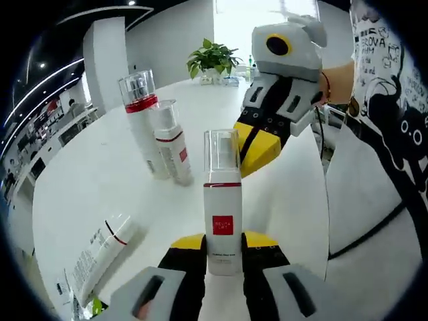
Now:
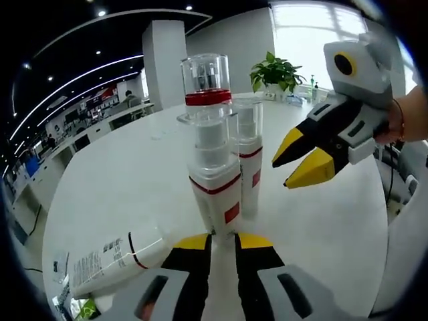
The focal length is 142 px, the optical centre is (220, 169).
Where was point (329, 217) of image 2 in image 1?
[257, 174]
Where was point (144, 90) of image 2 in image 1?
[86, 95]
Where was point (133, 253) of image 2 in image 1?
[113, 234]
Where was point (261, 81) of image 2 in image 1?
[198, 67]
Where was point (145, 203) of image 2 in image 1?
[111, 198]
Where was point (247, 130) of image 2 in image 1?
[166, 123]
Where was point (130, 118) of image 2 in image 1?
[76, 129]
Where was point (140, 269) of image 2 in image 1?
[123, 246]
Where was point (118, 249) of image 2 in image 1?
[101, 236]
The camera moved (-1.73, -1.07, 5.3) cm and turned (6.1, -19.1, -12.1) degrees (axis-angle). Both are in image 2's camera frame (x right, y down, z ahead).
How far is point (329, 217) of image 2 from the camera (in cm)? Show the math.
Match in image 1: (257, 174)
Lens distortion: too large to triangulate
Estimated depth ≈ 13.2 cm
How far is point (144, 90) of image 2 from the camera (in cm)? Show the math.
Match in image 1: (86, 95)
Lens distortion: too large to triangulate
Estimated depth ≈ 388.2 cm
